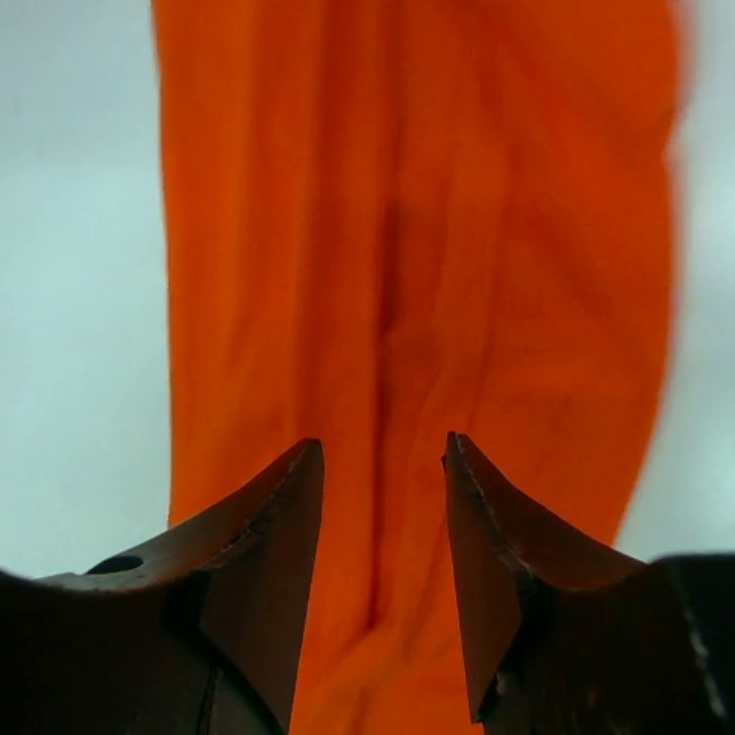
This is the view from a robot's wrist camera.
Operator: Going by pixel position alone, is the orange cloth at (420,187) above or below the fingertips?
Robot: The orange cloth at (420,187) appears above the fingertips in the frame.
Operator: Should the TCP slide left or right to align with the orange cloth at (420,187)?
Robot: To center on the orange cloth at (420,187), the arm must translate right.
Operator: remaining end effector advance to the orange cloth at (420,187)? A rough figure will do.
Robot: Moving straight along its axis, the tool tip reaches the level of the orange cloth at (420,187) after 12 cm.
